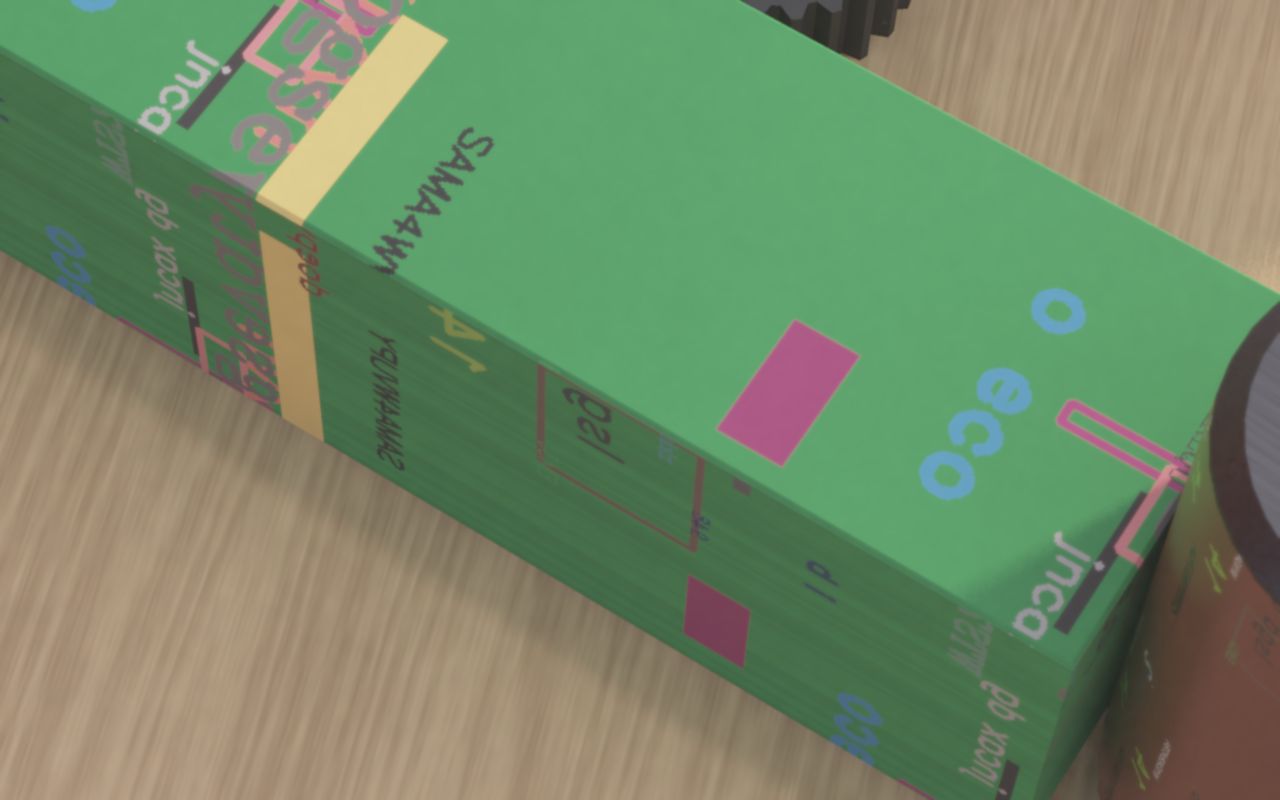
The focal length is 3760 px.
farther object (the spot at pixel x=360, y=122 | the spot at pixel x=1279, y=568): The spot at pixel x=360, y=122.
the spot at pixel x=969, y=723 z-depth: 57.5 cm.
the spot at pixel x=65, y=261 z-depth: 63.8 cm.
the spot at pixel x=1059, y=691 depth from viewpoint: 54.9 cm.
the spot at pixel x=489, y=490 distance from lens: 61.1 cm.
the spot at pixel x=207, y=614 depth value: 62.1 cm.
